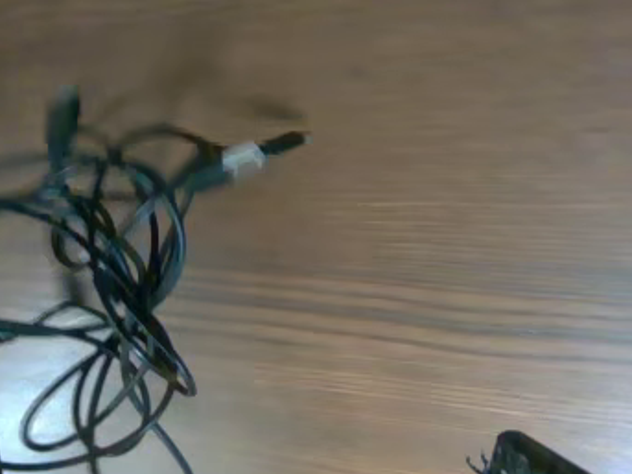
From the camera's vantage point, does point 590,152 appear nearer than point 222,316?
Yes

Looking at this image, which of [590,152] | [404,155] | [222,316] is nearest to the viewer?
[590,152]

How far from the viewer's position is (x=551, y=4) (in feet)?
0.802

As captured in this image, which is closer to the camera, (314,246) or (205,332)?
(314,246)

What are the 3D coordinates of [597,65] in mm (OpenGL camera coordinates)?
(108, 66, -244)

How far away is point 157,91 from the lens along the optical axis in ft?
0.985

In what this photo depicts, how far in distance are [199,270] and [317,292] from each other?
6.5 cm

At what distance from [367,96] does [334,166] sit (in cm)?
3.5

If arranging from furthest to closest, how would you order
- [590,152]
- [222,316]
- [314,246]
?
[222,316]
[314,246]
[590,152]

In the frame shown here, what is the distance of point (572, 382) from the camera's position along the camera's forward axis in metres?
0.271

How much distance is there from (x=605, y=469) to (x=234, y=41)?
255 mm

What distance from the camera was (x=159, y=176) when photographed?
0.309 m

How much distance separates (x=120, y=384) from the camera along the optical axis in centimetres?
34.4

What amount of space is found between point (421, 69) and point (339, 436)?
0.599 feet

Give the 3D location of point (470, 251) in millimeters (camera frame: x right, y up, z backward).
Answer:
(67, -7, -272)

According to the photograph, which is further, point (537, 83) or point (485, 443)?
point (485, 443)

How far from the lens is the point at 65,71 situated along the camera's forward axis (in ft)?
1.028

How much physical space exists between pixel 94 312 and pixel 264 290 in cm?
11.0

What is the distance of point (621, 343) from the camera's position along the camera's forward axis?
262 mm

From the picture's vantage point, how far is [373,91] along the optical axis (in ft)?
0.887

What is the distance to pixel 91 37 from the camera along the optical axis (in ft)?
1.001

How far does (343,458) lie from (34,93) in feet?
0.857

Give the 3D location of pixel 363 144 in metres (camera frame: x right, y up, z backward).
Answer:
(0.021, 0.042, -0.276)
